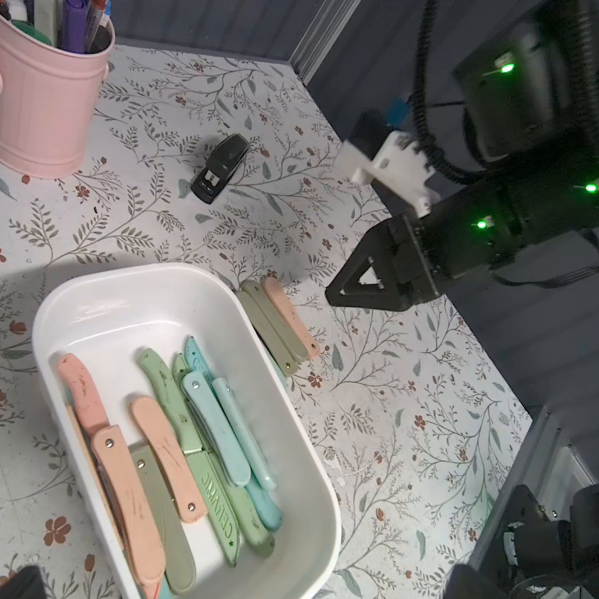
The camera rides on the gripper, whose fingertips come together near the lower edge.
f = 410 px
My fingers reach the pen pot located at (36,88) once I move 153 mm to the left, 117 mm up and 289 mm forward.
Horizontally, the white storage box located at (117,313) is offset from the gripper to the left.
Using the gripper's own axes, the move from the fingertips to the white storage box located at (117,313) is 102 mm to the left, 32 mm down and 245 mm forward.
